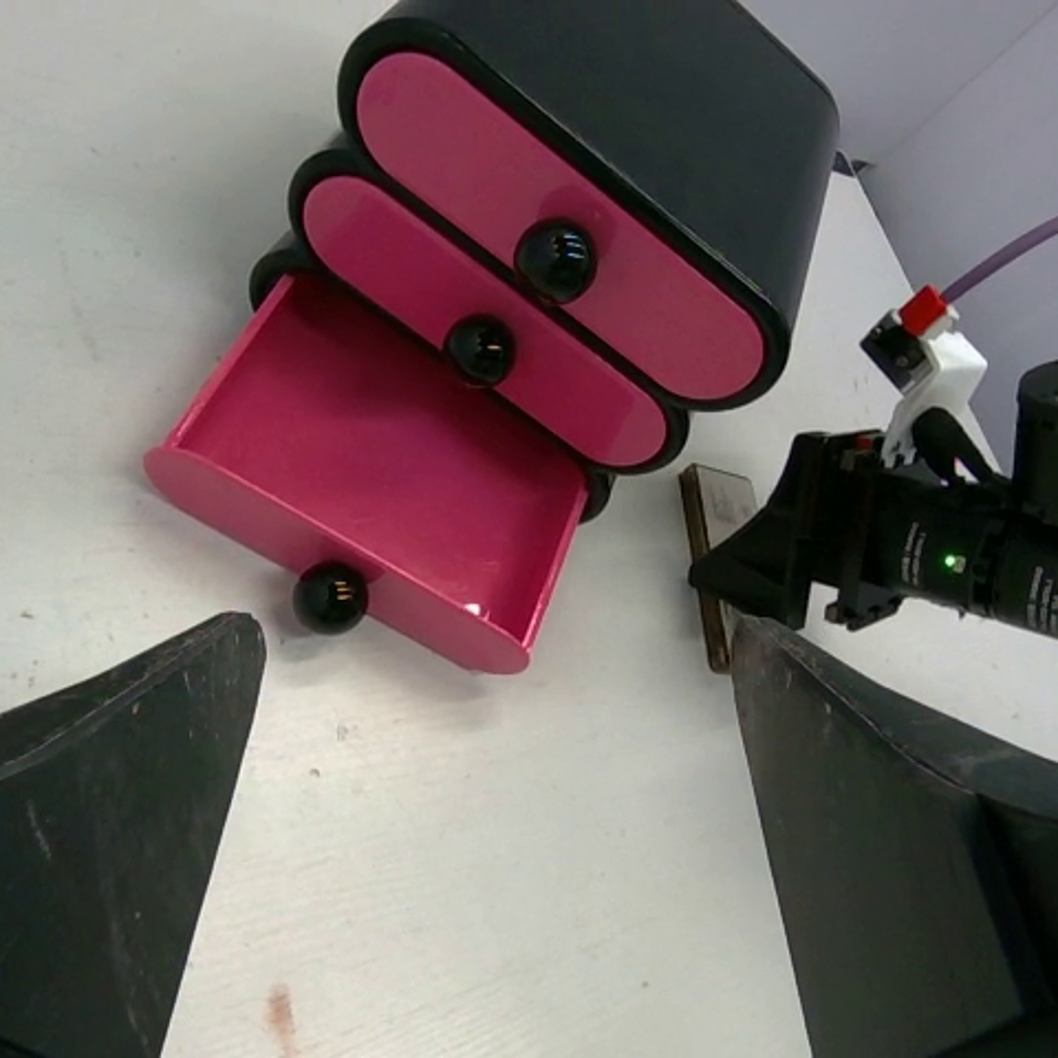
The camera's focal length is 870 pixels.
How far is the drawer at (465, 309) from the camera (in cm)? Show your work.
Real size: about 19.3 cm
Opposite edges: (299, 181), (664, 464)
Apparent size = sqrt((664 - 299)^2 + (464 - 181)^2) = 462 px
Depth = focal length * real size / apparent size = 870 * 19.3 / 462 = 36.3 cm
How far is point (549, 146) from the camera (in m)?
0.293
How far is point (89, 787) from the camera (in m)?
0.093
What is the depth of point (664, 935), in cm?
39.7
